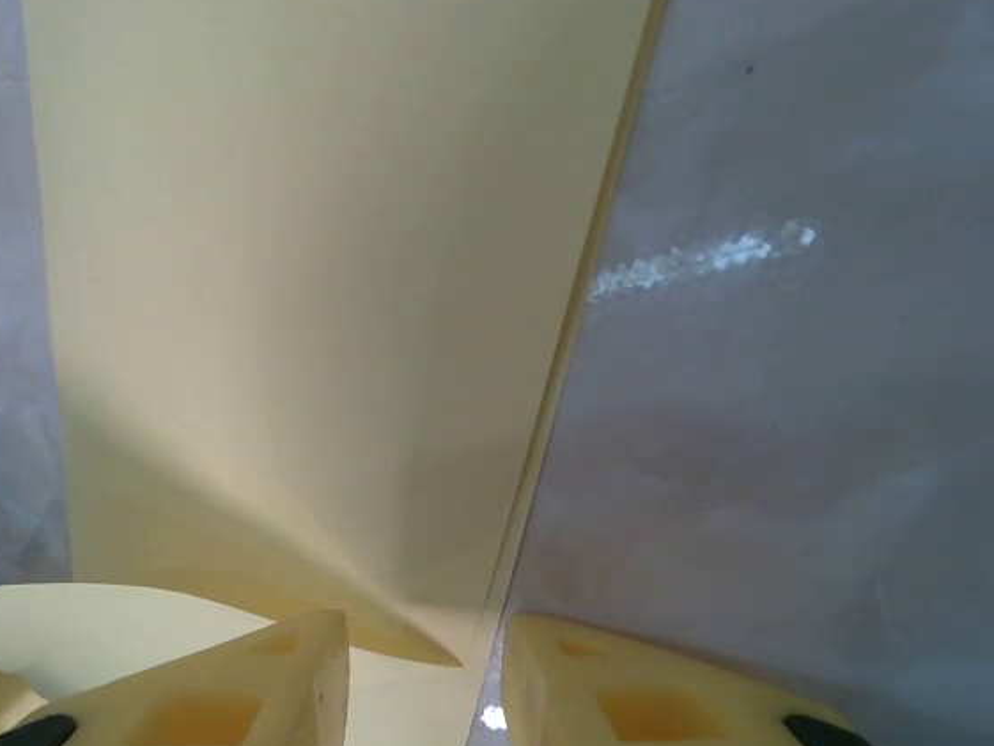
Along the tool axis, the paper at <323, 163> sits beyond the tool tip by 0.022 meters.
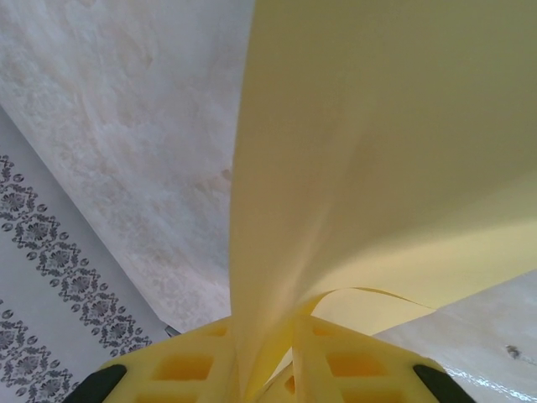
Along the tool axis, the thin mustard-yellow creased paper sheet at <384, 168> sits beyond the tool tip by 0.025 meters.
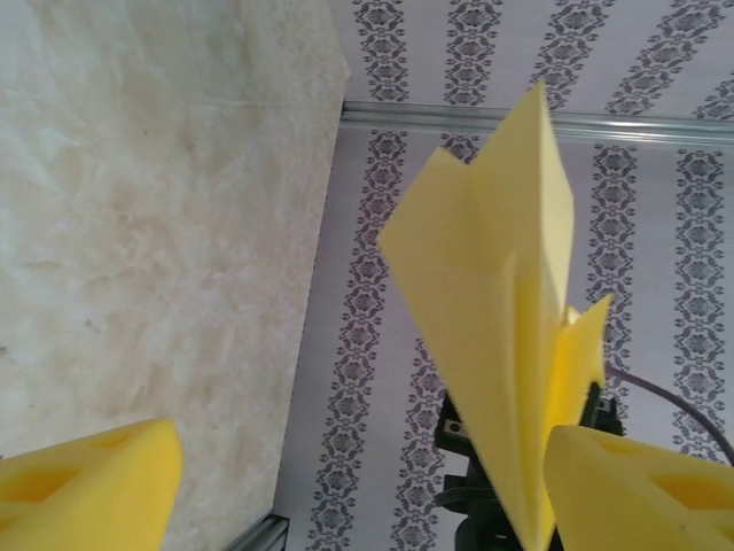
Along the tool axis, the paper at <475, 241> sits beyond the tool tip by 0.101 meters.
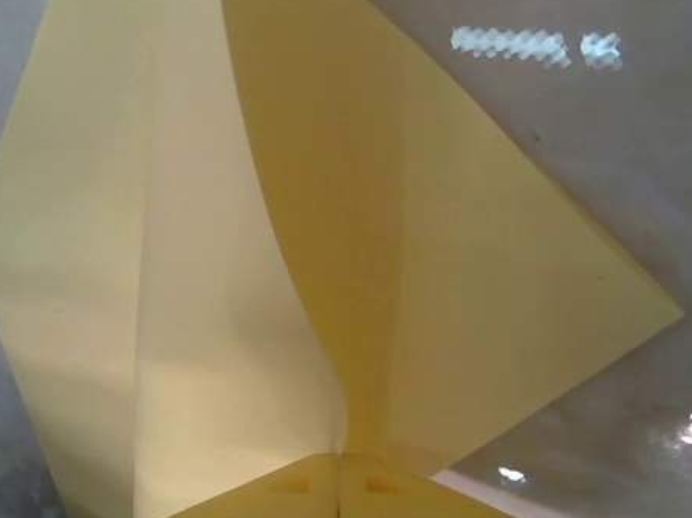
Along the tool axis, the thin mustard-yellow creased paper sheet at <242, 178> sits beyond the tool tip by 0.019 meters.
